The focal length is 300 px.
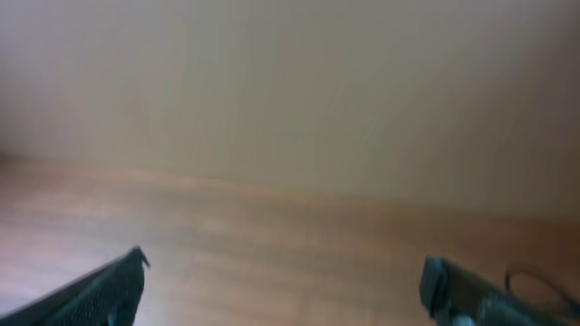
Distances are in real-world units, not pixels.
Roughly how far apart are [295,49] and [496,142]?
0.426m

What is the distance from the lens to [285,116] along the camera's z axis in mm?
633

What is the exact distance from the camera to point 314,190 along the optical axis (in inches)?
28.00

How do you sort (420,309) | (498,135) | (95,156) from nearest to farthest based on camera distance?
(420,309) < (498,135) < (95,156)

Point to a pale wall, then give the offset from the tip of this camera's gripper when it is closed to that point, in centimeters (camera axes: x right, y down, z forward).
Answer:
(290, 81), offset (0.7, -19.7, 49.8)

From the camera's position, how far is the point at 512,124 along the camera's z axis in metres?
0.540

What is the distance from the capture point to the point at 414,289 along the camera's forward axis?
1.563 ft

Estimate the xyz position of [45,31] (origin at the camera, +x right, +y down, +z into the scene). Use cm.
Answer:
(-54.1, -29.5, 65.3)

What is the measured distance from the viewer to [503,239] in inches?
22.40

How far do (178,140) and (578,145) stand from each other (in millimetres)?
825

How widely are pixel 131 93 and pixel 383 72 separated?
563 millimetres

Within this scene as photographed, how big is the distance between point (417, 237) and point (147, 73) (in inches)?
26.40

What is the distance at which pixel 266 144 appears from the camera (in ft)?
2.218

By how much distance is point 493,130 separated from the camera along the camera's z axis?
21.78 inches

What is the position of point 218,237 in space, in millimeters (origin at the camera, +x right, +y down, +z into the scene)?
(-134, 149, 580)

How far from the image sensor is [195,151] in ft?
2.398

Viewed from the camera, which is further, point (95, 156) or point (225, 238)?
point (95, 156)

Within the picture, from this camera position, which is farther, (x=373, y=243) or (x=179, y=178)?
(x=179, y=178)
